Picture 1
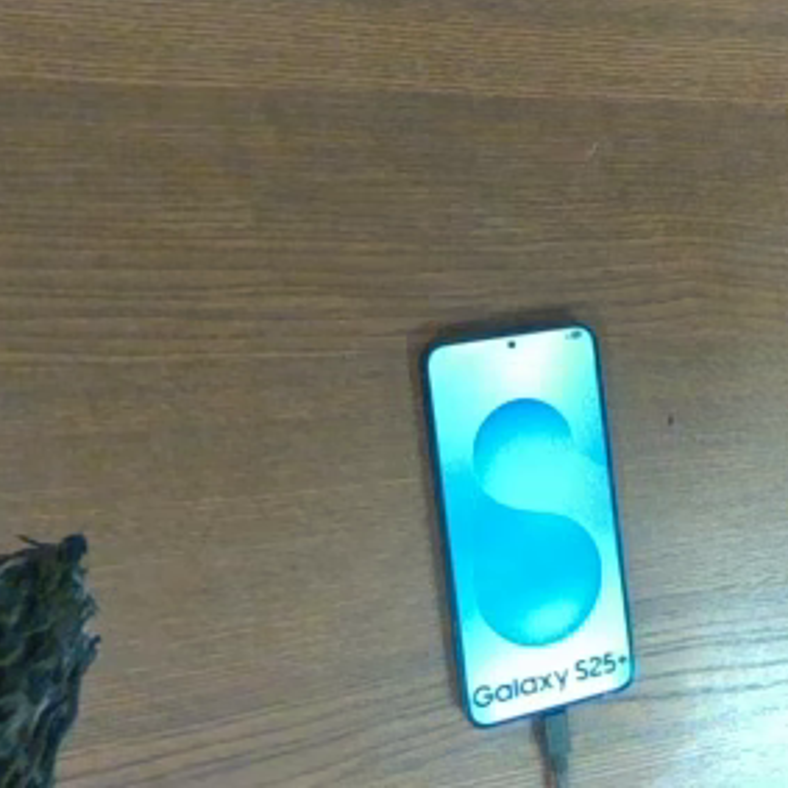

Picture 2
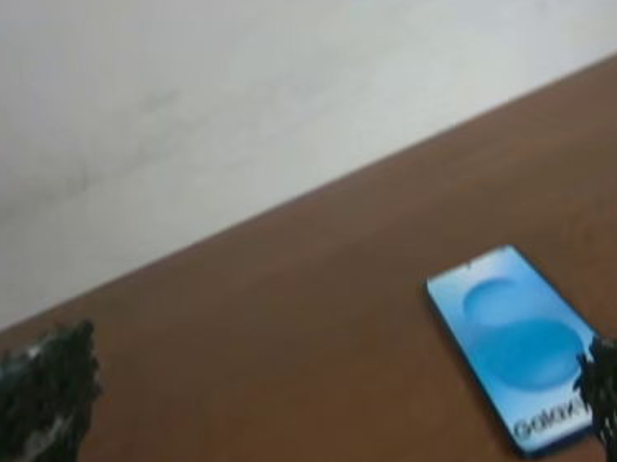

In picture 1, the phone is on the right.
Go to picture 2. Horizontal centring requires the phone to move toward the left.
